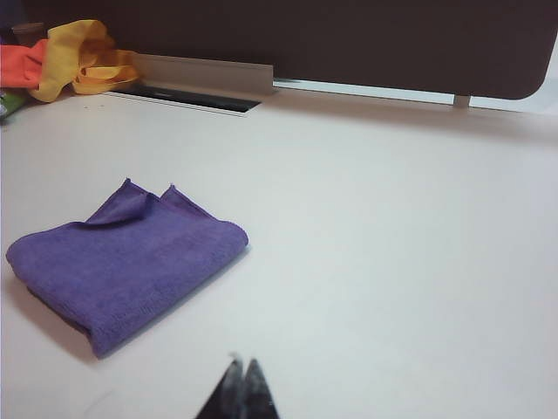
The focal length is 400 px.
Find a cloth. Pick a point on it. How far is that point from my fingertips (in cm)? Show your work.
Where the fingertips would meet: at (246, 362), depth ≈ 9.6 cm
Cloth: at (123, 267), depth ≈ 33.9 cm
Ahead = object depth − fingertip depth = 33.9 − 9.6 = 24.3 cm
Right of the fingertips ≈ -12.8 cm
Down from the fingertips ≈ 1.3 cm
Distance = √(ahead² + right² + down²) = √(24.3² + (-12.8)² + 1.3²) = 27.5 cm
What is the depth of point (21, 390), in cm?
26.4
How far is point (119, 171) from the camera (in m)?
0.53
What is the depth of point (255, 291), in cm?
32.4
